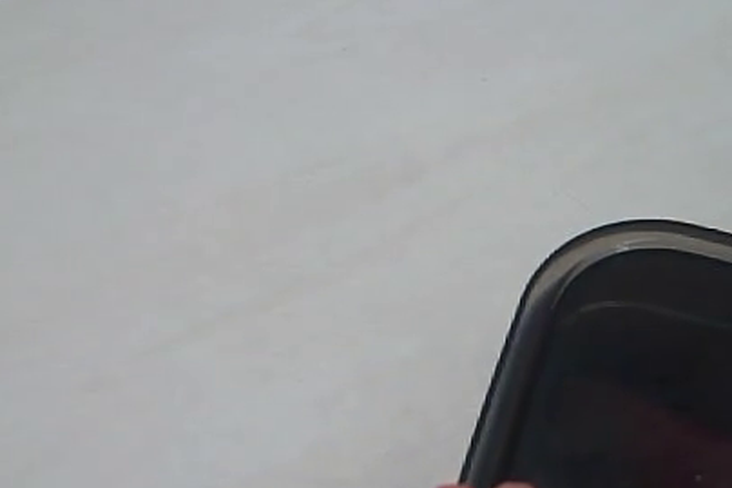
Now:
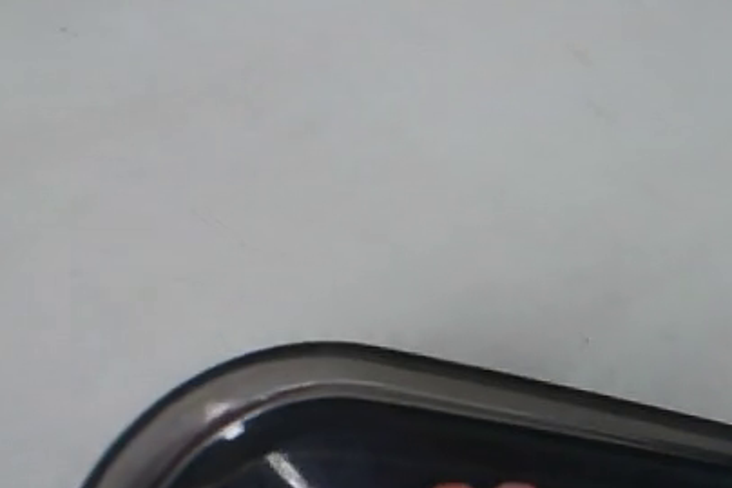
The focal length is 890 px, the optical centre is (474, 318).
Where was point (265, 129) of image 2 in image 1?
[615, 140]
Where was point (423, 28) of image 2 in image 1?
out of view
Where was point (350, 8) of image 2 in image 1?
[682, 53]
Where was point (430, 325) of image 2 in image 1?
hidden
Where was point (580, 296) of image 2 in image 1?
out of view
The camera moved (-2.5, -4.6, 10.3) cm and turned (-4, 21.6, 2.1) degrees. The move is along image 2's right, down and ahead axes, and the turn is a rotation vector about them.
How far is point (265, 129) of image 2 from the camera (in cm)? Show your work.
Match in image 1: (615, 140)
Lens distortion: small
With the camera's turn undone = (615, 140) rotated by (4, -21.6, -2.1) degrees = (266, 72)
Shift in y = 72 − 129 = -57 px
Pixels from centre = 72 − 318 = -246 px
Depth = (focal length × move down − pixels from centre × move ahead) / shift = (890 × (-4.6) − (-246) × 10.3) / (-57) = (-4094 − (-2533.8)) / (-57) = -1560.2 / (-57) = 27.4 cm
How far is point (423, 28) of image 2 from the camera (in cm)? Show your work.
Match in image 1: out of view, so can't triangulate
Estimated depth ≈ 32.3 cm
